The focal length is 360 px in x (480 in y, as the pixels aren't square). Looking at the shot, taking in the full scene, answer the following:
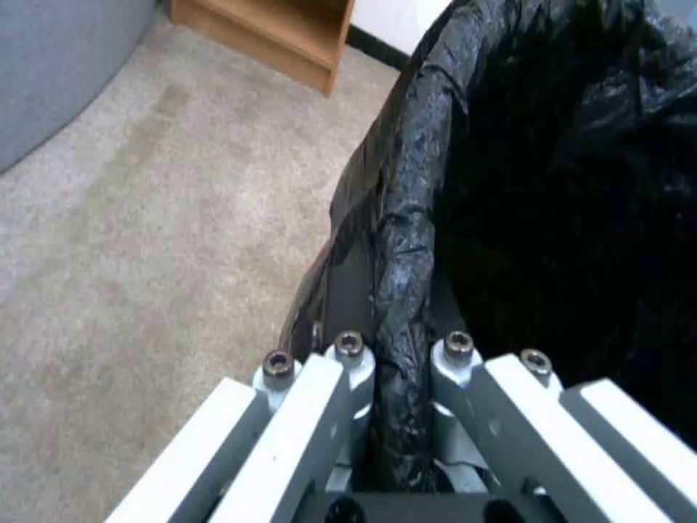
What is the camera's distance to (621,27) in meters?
0.149

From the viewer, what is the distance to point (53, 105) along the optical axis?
0.508m

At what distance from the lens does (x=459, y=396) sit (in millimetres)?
86

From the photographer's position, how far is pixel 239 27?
82.6cm

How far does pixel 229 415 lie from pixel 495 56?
0.135 metres

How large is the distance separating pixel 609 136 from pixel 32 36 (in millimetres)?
623

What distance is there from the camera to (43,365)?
37.0 cm

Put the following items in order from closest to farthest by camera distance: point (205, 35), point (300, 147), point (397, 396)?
point (397, 396), point (300, 147), point (205, 35)

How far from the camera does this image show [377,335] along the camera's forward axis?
9.3 centimetres

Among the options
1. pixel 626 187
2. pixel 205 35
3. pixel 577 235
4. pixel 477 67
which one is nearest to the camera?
pixel 477 67

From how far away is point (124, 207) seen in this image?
507mm

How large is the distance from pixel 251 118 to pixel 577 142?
0.660 meters

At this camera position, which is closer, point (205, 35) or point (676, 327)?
point (676, 327)

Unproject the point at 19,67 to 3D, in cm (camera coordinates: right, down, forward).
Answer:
(-41.3, -18.3, 44.3)

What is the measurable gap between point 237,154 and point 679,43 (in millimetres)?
623

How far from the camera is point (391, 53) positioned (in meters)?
1.139

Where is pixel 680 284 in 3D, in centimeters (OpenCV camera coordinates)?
(18.1, 0.9, 19.3)

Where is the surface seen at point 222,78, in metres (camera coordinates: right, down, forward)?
(-0.274, -0.299, 0.769)

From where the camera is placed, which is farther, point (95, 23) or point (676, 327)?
point (95, 23)

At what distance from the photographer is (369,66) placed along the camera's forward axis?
3.614ft

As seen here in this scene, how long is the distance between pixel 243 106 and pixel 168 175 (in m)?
0.235

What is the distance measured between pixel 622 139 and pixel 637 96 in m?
0.017

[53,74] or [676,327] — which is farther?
[53,74]
